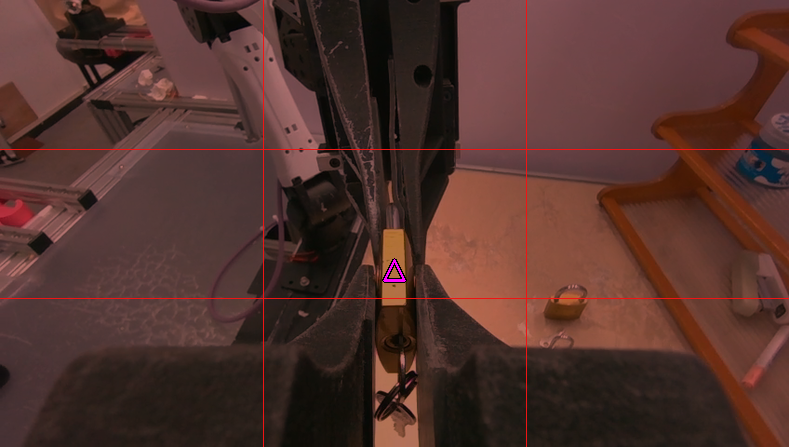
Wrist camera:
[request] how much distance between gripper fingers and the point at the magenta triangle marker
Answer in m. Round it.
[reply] 0.03 meters
